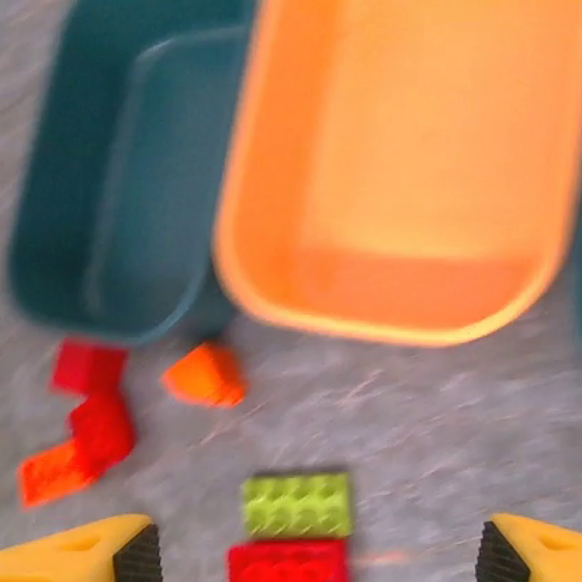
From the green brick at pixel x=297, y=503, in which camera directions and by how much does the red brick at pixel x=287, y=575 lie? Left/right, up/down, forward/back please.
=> Left 0.005 m / down 0.034 m / back 0.014 m.
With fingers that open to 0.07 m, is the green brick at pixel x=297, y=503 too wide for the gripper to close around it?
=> No.
